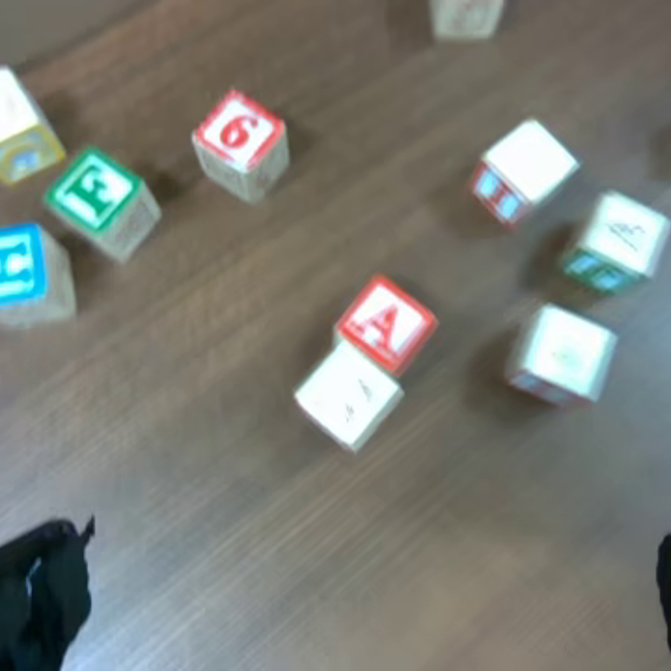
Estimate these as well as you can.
the dog-picture cube near <17, 276> depth value (metres):
0.234
distance from camera to the green-faced cube near <614, 254> (metres):
0.258
true width of the green-faced cube near <614, 254> (metres):
0.035
